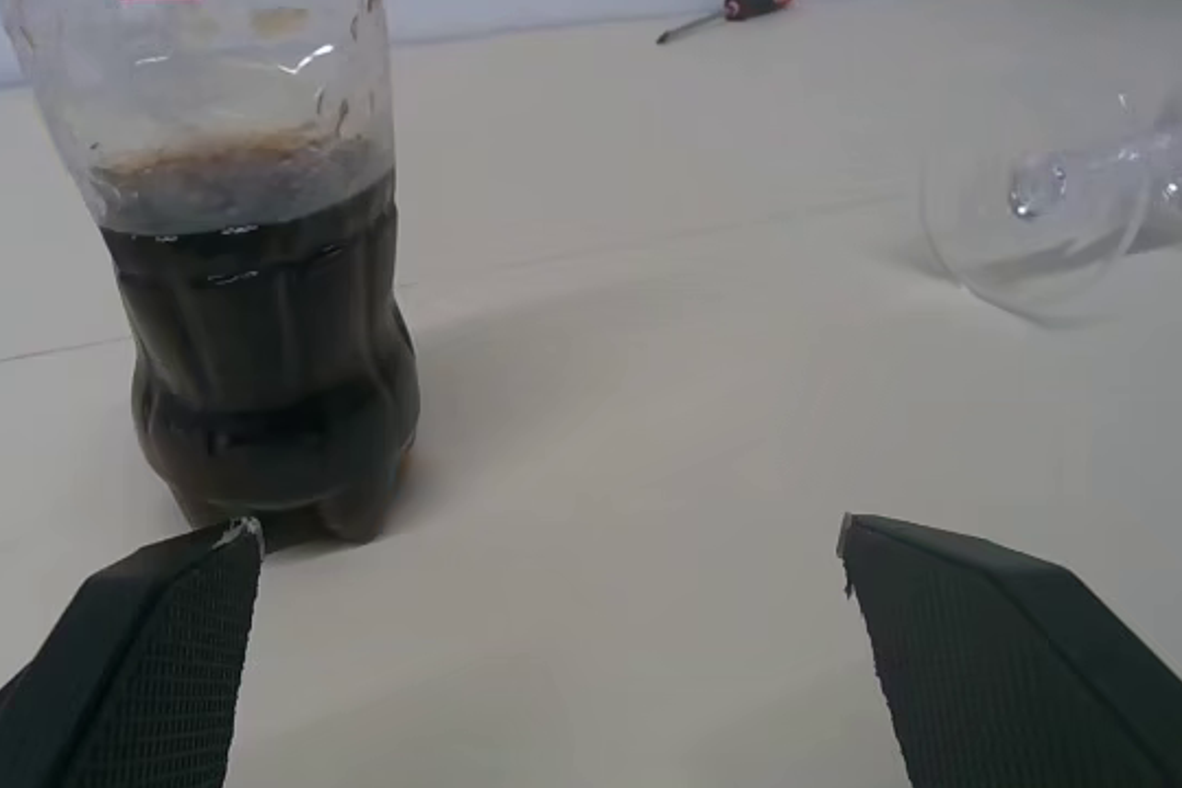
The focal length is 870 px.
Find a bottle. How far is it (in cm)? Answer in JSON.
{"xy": [272, 342], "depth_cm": 17.2}
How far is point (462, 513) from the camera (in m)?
0.22
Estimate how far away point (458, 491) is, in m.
0.22
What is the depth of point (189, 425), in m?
0.18
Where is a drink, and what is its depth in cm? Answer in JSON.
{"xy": [276, 392], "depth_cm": 17.9}
